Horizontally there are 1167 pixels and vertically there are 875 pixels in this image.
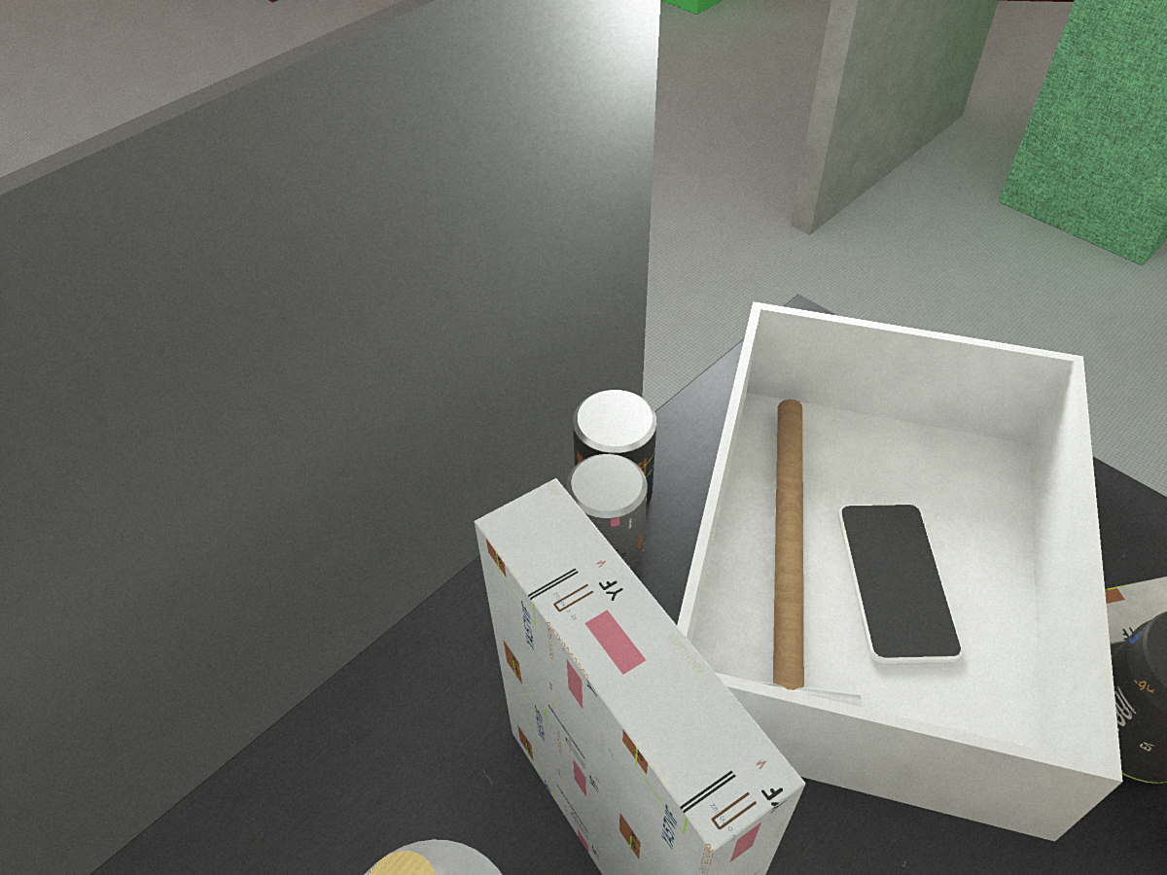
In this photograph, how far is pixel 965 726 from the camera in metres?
0.756

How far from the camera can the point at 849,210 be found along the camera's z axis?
242.2 centimetres

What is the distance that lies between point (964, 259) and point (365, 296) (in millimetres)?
1798

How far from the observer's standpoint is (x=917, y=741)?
643 millimetres

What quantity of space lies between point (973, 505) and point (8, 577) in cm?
86.2

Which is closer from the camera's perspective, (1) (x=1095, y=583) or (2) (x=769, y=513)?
(1) (x=1095, y=583)

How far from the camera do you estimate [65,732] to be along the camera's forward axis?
946 millimetres

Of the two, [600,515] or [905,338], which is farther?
[905,338]

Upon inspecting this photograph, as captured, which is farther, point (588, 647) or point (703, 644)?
point (703, 644)

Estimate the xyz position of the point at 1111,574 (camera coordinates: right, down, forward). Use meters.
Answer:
(0.473, 0.123, 0.849)

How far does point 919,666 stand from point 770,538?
6.65 inches

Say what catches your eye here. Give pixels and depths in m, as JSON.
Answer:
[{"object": "hammer", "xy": [792, 561], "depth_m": 0.830}, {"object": "box", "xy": [624, 705], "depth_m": 0.462}]

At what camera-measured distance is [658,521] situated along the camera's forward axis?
89.4 centimetres

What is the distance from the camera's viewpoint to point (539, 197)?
104.2cm

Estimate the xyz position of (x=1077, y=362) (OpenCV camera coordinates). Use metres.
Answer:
(0.445, -0.068, 0.853)

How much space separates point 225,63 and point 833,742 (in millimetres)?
2972

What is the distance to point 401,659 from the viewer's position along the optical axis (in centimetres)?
80.6

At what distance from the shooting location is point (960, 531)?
0.878m
